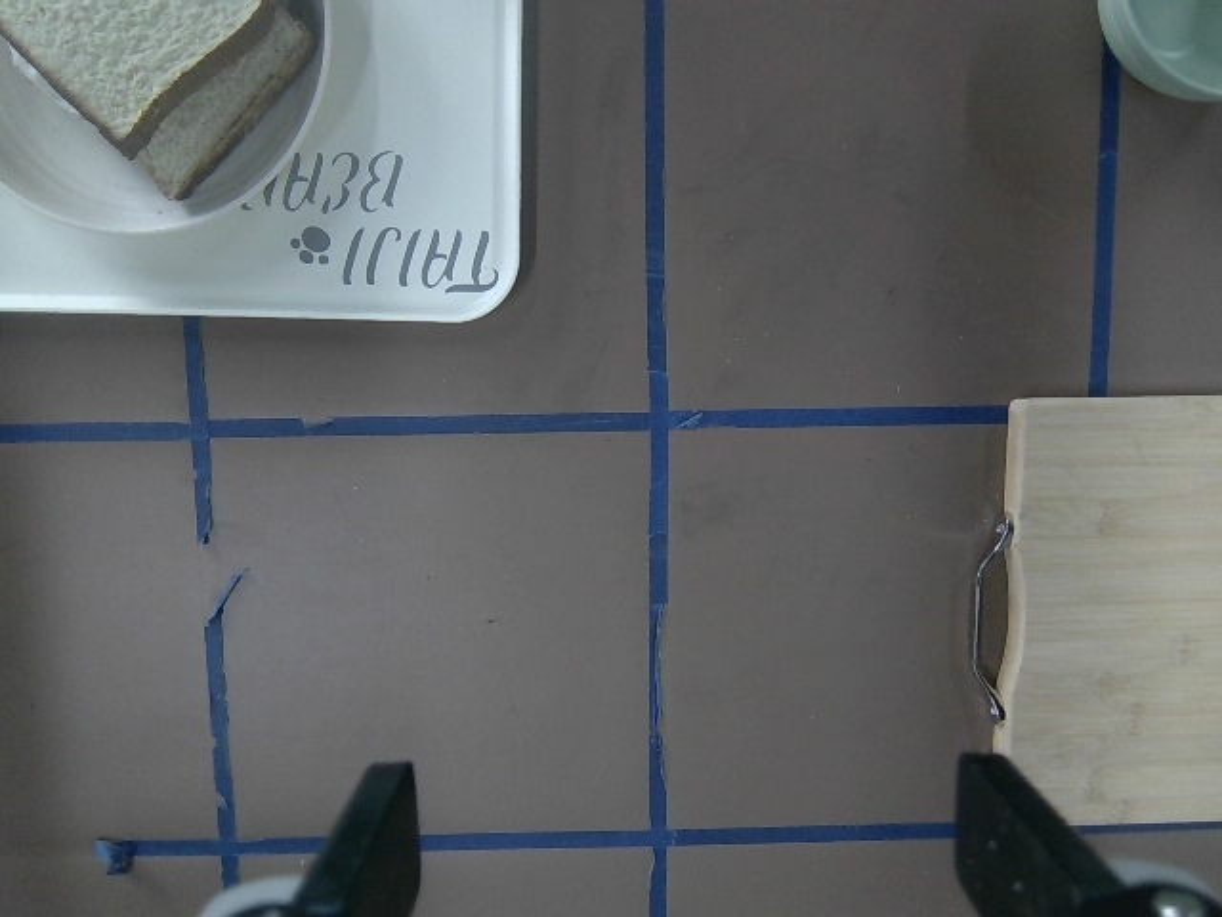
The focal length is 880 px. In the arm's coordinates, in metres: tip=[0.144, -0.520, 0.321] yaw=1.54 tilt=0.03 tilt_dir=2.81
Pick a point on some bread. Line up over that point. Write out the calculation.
Bread: pixel (172, 77)
Where the gripper would land: (634, 526)
Gap right in the image ≈ -0.199 m
Gap up in the image ≈ 0.213 m
Image right, in the arm's axes = (cos(yaw), sin(yaw)) = (cos(1.54), sin(1.54)) = (0.031, 1.000)
Image up, in the arm's axes = (-sin(yaw), cos(yaw)) = (-1.000, 0.031)
Move = gap right × image right + gap up × image up = -0.199 × (0.031, 1.000) + 0.213 × (-1.000, 0.031) = (-0.219, -0.192) m
Goal = tip + move = (0.144, -0.520) + (-0.219, -0.192) = (-0.075, -0.712) m
Distance to move = √((-0.219)² + (-0.192)²) = 0.291 m
Lined up before moving (within 0.02 m)? 0.291 ≥ 0.02, so no
